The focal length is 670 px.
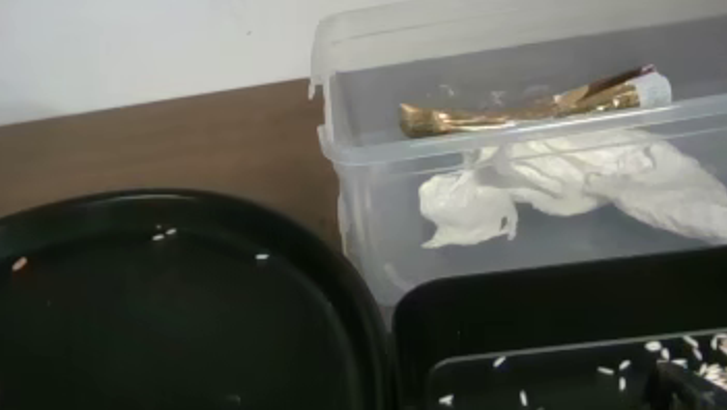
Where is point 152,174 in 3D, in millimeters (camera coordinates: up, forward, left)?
(23, 510, 164)

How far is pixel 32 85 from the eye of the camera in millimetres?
615

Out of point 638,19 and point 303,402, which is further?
point 638,19

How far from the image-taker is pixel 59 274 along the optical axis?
1.356ft

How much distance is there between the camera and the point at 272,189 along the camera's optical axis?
18.47 inches

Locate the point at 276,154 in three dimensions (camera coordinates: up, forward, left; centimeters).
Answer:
(3.9, 51.2, 6.8)

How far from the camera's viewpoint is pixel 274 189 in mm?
469

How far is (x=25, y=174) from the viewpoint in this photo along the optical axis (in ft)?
1.766

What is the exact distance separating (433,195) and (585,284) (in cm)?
12.4

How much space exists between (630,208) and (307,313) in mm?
178

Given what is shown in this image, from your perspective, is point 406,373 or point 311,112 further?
point 311,112

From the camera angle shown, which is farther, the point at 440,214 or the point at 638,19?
the point at 638,19

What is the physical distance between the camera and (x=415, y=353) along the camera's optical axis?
1.016 ft

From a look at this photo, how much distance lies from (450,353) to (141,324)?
0.168 m

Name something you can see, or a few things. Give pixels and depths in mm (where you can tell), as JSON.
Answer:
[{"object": "shallow black tray", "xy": [527, 377], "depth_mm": 307}, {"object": "round tray", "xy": [133, 336], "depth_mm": 360}, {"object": "wrapper", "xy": [601, 102]}, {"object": "napkin", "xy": [591, 181], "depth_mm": 388}]

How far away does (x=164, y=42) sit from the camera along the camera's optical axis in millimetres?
598

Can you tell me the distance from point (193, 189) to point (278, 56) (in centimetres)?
21.7

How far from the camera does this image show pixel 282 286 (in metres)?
0.376
